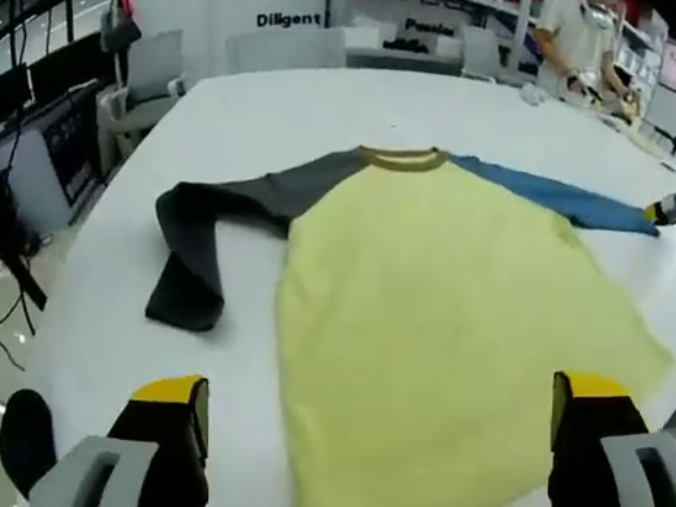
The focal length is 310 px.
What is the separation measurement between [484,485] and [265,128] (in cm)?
55.7

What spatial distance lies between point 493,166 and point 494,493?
0.434m

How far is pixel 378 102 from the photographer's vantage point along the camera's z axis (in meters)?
0.633

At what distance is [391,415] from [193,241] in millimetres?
222

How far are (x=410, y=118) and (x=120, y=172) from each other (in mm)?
546

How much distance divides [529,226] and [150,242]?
0.430m

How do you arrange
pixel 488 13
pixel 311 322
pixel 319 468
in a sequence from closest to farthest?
pixel 319 468, pixel 311 322, pixel 488 13

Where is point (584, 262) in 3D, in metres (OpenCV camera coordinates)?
(0.282, 0.014, 0.272)

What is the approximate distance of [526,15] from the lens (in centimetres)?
157.7

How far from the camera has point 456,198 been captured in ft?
1.150

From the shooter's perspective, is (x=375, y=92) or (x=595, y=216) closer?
(x=595, y=216)

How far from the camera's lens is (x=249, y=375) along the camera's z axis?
19.7 cm

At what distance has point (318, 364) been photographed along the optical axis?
20.3cm

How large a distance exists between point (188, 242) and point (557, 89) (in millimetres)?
1618

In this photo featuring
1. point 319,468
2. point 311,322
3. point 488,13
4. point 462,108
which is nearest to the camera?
point 319,468

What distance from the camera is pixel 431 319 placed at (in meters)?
0.229

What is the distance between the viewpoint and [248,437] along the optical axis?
0.165 metres

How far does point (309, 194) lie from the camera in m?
0.343

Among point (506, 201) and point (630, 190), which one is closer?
point (506, 201)

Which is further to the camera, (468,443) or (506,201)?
(506,201)

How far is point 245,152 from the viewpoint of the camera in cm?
43.4

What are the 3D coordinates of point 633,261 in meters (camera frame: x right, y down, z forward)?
(0.401, 0.016, 0.278)

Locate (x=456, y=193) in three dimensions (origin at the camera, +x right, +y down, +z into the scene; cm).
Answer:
(14.7, -7.5, 35.9)
